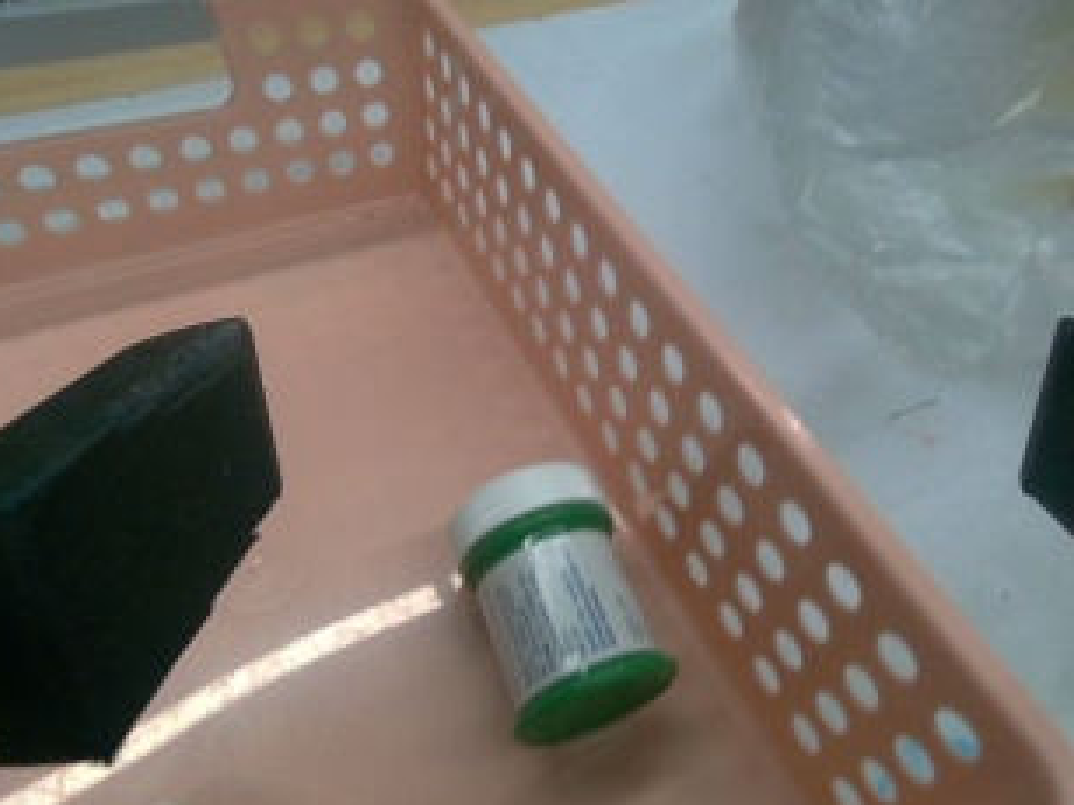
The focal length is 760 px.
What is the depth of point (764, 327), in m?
0.277
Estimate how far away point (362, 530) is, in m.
0.211
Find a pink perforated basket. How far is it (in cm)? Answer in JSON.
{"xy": [711, 446], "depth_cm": 16.9}
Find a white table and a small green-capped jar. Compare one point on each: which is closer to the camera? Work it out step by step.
White table: at (694, 131), depth ≈ 34.9 cm
Small green-capped jar: at (557, 607), depth ≈ 16.6 cm
Depths: 16.6 < 34.9
Closer to the camera: small green-capped jar
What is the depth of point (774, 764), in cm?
18.5
